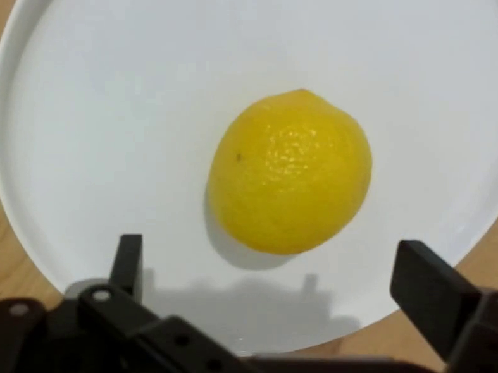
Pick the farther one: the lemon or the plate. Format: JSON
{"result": "plate"}
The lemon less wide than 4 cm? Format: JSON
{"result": false}
